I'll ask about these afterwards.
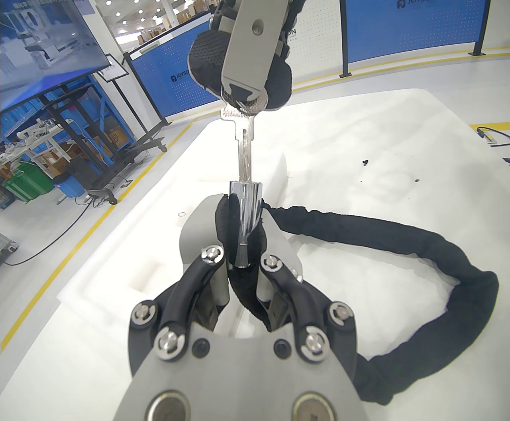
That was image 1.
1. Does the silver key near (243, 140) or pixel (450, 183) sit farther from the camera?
pixel (450, 183)
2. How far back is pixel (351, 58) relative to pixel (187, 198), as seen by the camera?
189.5 cm
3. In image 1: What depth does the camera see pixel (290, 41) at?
220.6 cm
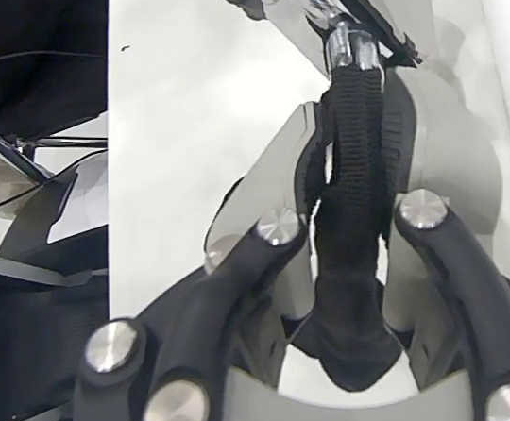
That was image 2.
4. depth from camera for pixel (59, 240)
81.4 cm
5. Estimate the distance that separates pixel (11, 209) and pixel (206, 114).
69.8 cm
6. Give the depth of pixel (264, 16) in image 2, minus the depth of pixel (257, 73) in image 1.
9.6 cm
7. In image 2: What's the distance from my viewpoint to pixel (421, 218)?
8.3 cm
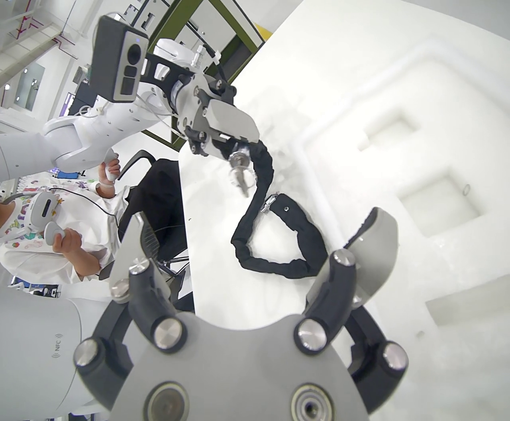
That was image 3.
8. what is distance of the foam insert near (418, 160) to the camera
17.7 cm
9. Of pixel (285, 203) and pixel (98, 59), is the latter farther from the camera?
nope
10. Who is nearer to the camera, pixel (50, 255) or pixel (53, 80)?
pixel (50, 255)
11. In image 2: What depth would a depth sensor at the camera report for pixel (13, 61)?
63.3 cm
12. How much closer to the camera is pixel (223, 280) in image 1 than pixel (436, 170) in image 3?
7.6 cm
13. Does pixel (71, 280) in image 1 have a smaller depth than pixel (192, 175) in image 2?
yep
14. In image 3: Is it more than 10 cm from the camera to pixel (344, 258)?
nope
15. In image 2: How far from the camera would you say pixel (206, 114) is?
36.2 cm
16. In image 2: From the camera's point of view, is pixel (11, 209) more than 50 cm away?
yep
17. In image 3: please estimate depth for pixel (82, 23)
343.1 cm
